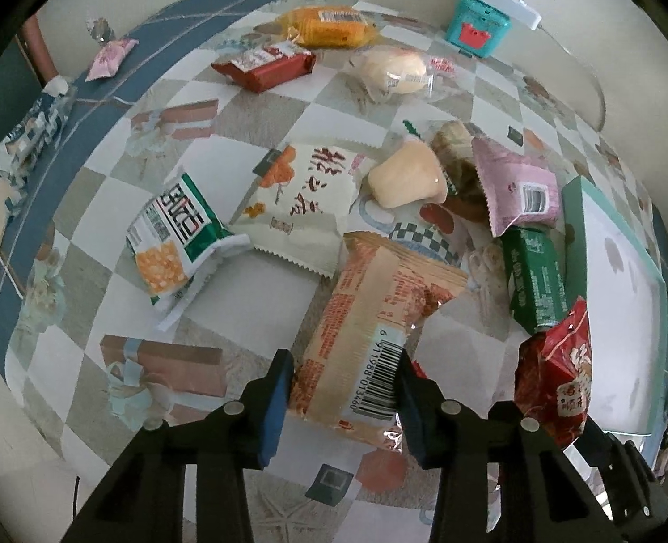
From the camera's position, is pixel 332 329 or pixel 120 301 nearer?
pixel 332 329

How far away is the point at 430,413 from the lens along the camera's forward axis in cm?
7.2

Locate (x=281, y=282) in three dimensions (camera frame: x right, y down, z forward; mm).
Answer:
(-30, 6, 154)

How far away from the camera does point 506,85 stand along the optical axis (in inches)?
9.98

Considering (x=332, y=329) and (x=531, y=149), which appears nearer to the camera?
(x=332, y=329)

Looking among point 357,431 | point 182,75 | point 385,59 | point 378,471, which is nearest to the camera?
point 357,431

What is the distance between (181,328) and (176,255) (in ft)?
0.150

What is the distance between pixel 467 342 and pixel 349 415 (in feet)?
0.325

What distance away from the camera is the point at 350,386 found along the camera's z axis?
99mm

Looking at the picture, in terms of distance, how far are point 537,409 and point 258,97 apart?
0.278m

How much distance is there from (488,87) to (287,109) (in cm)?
24.9

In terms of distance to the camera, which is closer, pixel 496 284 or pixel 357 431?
pixel 357 431

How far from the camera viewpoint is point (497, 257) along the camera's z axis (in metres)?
0.175

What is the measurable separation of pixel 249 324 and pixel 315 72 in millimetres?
229

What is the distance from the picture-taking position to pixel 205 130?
180 millimetres

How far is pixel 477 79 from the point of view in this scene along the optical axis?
0.244m

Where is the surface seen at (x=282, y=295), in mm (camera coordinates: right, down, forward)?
(-29, 13, 152)

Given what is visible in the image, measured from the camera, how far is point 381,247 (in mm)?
123

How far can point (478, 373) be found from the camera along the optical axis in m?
0.151

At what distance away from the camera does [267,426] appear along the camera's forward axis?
0.230 ft

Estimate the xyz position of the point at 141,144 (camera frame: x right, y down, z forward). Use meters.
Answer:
(-0.162, -0.110, 0.172)

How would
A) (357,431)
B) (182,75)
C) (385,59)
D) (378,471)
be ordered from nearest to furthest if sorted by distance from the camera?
(357,431), (378,471), (385,59), (182,75)

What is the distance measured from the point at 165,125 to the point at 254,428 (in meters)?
0.238
